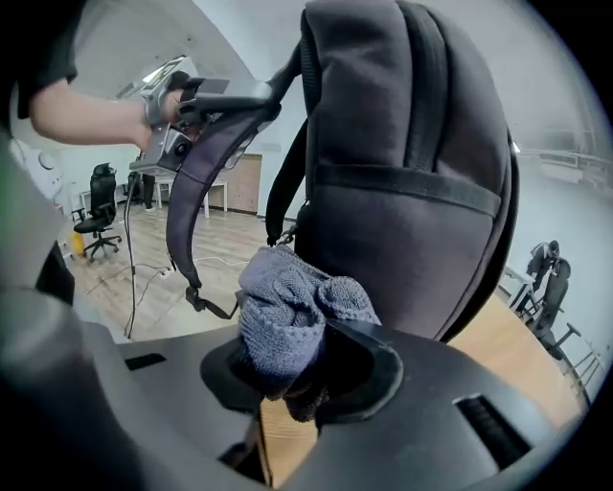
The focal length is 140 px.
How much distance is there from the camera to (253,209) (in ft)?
10.971

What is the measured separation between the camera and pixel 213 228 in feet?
7.499

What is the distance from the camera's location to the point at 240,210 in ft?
11.055

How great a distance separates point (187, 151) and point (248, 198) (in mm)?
3460

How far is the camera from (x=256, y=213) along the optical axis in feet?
11.071

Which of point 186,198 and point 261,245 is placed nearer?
point 186,198

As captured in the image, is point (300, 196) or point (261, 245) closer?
point (261, 245)

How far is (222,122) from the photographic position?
0.121 meters

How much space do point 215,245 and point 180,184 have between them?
1.986 metres

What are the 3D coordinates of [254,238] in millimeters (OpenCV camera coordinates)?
(-771, -77, 2217)

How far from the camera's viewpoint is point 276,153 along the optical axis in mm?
2700

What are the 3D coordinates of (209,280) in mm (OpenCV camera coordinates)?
(-874, 348, 1193)

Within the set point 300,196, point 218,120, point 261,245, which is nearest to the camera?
point 218,120

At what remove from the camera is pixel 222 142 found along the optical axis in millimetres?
124

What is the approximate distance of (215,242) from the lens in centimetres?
188.3

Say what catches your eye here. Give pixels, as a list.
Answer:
- bunched grey-blue cloth (287,312)

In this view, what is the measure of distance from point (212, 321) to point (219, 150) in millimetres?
1097

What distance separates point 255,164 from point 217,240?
1.979m
